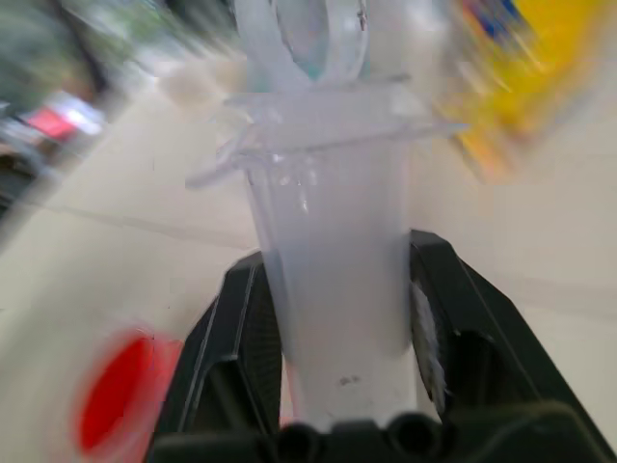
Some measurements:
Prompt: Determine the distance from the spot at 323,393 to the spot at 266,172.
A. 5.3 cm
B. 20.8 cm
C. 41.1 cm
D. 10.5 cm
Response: A.

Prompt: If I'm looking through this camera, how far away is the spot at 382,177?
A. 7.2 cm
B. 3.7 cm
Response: A.

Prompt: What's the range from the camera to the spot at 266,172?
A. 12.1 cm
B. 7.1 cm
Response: B.

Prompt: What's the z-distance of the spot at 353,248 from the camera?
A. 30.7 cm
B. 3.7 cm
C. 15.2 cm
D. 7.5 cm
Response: D.

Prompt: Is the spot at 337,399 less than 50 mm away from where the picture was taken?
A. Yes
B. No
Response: B.

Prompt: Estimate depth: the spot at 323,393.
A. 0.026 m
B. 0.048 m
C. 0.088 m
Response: C.

